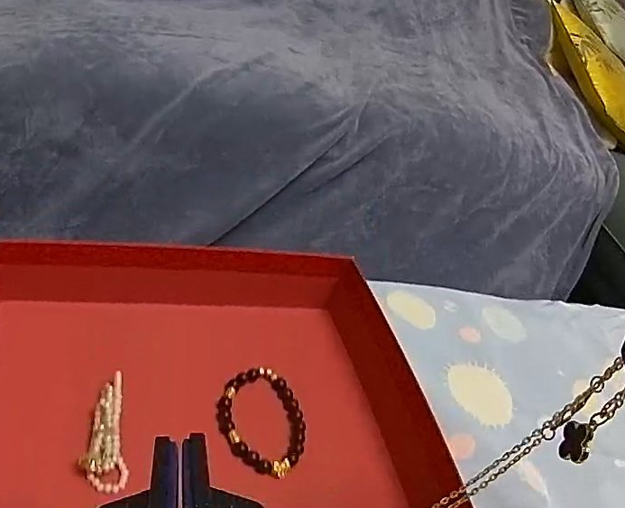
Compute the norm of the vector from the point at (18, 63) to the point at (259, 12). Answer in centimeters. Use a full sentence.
As the crow flies, the point at (18, 63) to the point at (259, 12) is 51.1 centimetres.

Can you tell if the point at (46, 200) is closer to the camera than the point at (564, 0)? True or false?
True.

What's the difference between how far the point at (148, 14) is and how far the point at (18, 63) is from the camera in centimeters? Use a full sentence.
Seen from the camera, the point at (148, 14) lies further off than the point at (18, 63) by about 20.0 centimetres.

